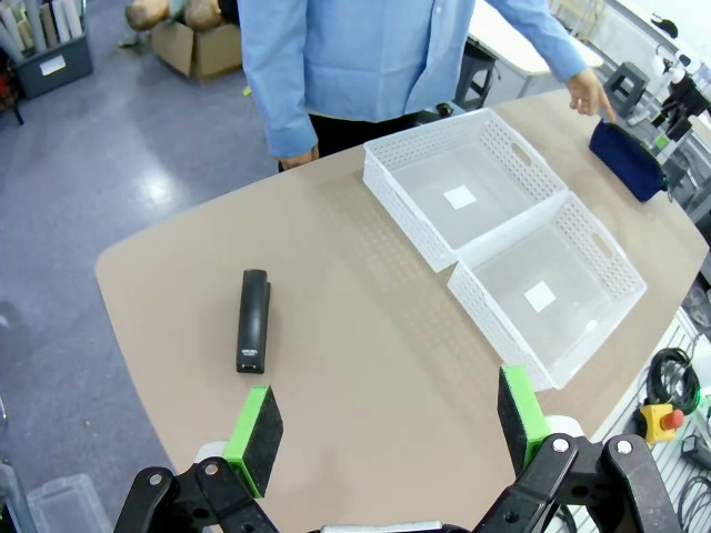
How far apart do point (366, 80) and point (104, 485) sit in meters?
1.39

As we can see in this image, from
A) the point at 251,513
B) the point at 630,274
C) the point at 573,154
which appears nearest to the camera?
the point at 251,513

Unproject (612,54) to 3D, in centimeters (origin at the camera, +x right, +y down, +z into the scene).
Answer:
(252.6, -216.0, 300.0)

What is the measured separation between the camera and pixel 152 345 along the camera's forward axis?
446 mm

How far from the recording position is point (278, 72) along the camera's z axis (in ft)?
1.78

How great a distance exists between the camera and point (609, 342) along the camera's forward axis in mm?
566

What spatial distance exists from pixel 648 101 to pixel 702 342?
3.38 m

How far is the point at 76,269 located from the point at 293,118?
1.35 meters

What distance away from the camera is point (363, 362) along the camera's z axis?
0.49m

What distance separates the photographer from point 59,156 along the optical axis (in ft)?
5.42

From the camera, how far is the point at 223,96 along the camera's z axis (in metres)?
1.99

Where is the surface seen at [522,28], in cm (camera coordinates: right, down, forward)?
(31.1, -46.0, 61.6)

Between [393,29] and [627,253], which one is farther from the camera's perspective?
[627,253]

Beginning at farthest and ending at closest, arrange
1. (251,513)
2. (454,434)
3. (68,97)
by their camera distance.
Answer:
(68,97) → (454,434) → (251,513)

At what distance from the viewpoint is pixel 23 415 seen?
105.1 centimetres

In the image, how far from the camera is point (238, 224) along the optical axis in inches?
21.67

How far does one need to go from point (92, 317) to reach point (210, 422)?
4.025 ft

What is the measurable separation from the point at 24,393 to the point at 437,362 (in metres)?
1.51

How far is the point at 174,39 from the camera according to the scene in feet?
6.06

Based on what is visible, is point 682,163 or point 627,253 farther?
point 682,163

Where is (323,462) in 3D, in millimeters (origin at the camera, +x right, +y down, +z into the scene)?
(-38, 214, 421)

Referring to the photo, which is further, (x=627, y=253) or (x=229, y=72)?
(x=229, y=72)

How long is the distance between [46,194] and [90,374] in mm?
989
